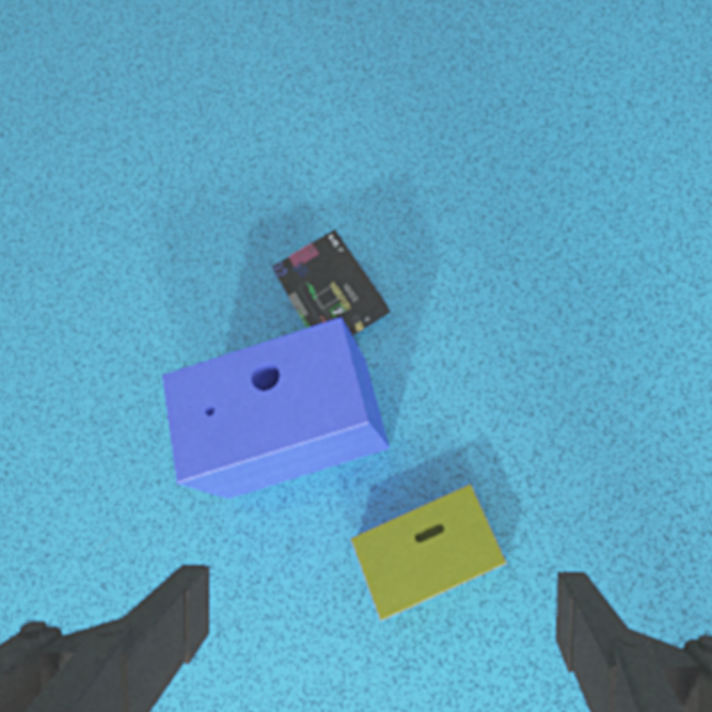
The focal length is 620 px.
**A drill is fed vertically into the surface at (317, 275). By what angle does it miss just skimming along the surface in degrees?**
81 degrees

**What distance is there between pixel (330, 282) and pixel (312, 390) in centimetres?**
11 cm

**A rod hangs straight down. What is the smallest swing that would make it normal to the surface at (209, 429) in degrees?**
0 degrees

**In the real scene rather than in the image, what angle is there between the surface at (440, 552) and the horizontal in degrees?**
0 degrees

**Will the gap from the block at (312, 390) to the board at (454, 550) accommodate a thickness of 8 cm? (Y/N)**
N

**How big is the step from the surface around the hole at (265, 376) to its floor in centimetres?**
3 cm

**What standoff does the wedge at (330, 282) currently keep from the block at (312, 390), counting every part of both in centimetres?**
1 cm

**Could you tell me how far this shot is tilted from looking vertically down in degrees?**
23 degrees

